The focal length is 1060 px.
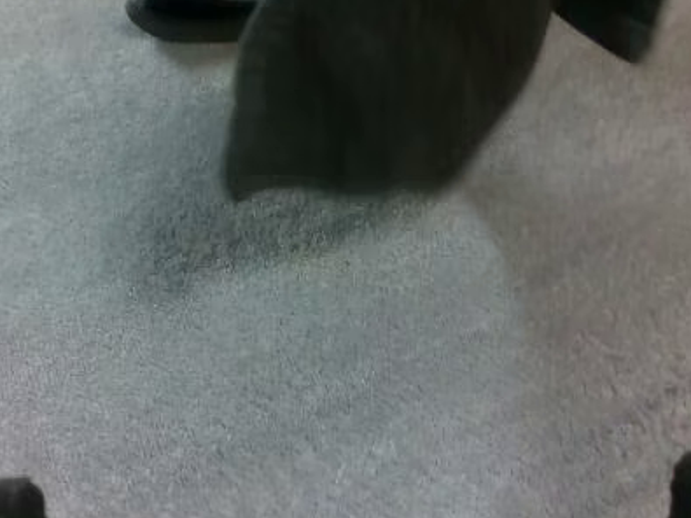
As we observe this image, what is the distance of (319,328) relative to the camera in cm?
47.9

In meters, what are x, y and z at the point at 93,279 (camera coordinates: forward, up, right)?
(0.476, -0.009, -0.113)

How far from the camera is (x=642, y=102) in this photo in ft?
1.97

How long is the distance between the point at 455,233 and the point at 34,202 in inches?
7.94

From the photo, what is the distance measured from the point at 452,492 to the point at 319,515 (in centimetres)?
5.7

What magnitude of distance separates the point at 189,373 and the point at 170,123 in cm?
14.6

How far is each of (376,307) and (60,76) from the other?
0.20m

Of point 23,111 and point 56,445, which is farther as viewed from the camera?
point 23,111

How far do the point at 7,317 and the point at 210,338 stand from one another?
0.09m

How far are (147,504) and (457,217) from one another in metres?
0.21

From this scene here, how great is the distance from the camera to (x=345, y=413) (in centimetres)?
45.5

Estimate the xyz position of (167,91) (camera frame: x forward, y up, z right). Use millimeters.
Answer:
(550, 86, -92)

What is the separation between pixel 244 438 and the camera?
1.447ft

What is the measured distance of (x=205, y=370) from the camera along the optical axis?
457mm

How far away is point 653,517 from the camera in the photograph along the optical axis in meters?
0.45

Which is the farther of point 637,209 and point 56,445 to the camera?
point 637,209

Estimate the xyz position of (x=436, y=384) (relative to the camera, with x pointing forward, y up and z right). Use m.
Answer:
(0.470, -0.055, 0.040)

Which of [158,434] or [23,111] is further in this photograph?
[23,111]

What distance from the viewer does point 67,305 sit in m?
0.47

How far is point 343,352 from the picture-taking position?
473mm

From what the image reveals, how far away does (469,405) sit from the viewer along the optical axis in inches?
18.37
